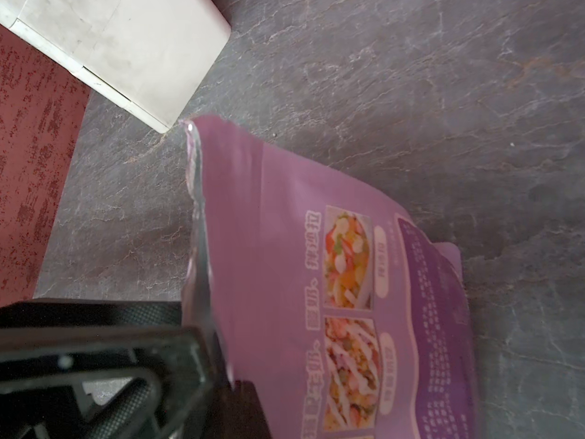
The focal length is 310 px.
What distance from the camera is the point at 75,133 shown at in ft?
2.248

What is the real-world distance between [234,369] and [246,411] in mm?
12

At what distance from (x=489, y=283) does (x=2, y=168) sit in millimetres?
800

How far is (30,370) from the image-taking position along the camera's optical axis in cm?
5.9

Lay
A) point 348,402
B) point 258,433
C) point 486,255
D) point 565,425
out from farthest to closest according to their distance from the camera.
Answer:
point 486,255 → point 565,425 → point 348,402 → point 258,433

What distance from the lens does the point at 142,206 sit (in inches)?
18.16

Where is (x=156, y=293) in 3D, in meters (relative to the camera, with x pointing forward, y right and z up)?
(0.398, -0.186, -0.093)

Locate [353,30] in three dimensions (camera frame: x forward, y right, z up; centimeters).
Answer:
(38.2, 6.5, 20.2)

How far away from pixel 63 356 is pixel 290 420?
72mm

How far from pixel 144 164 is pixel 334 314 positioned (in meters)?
0.463

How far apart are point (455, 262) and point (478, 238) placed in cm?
2.6

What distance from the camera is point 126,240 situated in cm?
45.6

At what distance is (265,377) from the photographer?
0.319 feet

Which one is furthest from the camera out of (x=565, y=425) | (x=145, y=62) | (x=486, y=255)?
(x=145, y=62)

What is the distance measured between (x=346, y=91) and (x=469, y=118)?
0.120 metres

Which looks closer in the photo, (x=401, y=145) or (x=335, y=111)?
(x=401, y=145)

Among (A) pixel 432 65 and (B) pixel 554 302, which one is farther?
(A) pixel 432 65

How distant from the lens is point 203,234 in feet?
0.308

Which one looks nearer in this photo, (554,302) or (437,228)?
(554,302)

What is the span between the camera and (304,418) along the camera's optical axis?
10.8cm

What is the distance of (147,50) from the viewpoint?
0.398 meters

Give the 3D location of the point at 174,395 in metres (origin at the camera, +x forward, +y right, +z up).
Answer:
(0.072, -0.029, -0.040)

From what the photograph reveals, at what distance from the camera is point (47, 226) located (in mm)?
621
